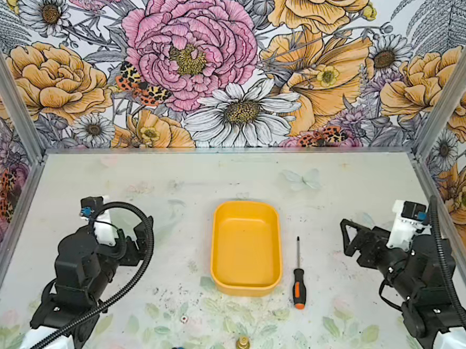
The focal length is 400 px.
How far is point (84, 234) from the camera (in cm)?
63.7
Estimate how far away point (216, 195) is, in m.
1.140
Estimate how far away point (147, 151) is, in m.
1.277
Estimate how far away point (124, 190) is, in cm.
114.2
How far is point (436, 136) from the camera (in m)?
1.206
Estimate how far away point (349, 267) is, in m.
0.986
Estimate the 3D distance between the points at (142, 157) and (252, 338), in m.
0.636
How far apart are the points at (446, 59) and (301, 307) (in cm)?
74.1
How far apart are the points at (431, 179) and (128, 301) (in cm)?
95.8
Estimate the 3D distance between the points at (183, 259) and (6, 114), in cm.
63.4
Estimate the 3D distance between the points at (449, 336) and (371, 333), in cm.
33.6
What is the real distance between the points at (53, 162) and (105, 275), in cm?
65.7
